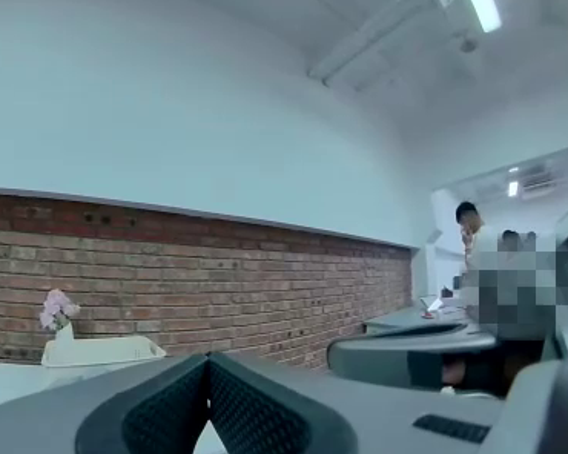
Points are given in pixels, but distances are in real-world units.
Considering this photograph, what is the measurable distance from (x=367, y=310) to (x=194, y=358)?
6.870 ft

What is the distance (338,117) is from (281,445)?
2231 mm

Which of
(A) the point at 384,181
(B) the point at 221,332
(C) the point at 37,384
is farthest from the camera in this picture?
(A) the point at 384,181

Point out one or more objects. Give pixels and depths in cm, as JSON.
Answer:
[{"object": "basket", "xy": [100, 352], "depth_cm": 55.3}]

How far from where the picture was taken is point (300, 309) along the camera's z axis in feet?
4.599

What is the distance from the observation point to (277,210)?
4.073 feet

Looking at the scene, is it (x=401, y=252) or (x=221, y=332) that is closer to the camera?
(x=221, y=332)

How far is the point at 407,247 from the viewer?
2.613 m

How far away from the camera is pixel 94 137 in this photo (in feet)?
2.203

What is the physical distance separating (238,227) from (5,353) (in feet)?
4.001

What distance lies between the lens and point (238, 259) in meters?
1.170

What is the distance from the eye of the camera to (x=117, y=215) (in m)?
0.798

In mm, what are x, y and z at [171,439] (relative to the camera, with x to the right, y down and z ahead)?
(-37, 83, 61)

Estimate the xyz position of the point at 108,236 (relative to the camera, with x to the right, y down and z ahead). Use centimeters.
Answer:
(-70.2, 3.1, 75.4)

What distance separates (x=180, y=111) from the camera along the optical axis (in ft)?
3.162

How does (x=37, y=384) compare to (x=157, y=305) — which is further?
(x=157, y=305)

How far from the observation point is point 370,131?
2413mm

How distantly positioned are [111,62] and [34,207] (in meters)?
0.769
